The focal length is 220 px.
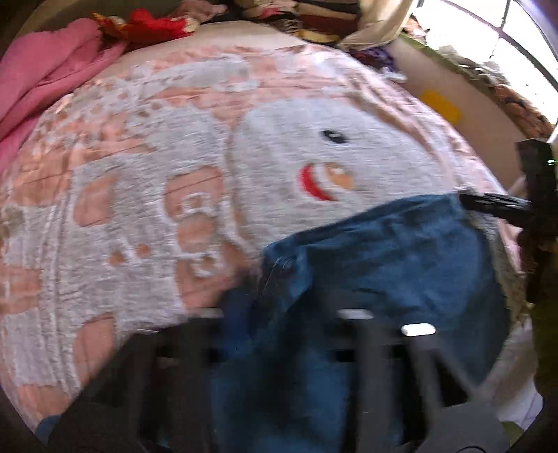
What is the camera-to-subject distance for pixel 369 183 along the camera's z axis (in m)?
0.18

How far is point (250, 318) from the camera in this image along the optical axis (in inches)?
3.88

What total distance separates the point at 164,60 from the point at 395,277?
0.51 metres

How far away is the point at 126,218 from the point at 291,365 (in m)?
0.14

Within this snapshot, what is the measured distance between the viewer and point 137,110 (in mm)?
190

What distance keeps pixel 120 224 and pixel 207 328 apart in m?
0.11

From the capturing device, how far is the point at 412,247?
0.446ft

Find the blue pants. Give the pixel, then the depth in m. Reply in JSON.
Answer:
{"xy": [377, 254], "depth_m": 0.128}

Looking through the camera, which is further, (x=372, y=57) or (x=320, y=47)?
(x=372, y=57)

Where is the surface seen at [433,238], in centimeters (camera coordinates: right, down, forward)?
(12.9, 1.3, 14.4)

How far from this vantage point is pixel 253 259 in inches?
5.02

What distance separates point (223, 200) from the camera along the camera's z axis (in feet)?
0.48

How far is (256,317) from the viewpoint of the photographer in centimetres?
9.9

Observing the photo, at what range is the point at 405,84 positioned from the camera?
1.15m

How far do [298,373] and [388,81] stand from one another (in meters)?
0.60

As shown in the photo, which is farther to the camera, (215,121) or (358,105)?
(358,105)

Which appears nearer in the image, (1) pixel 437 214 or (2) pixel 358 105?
(1) pixel 437 214

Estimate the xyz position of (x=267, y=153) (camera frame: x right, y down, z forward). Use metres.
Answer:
(-0.009, -0.059, 0.179)
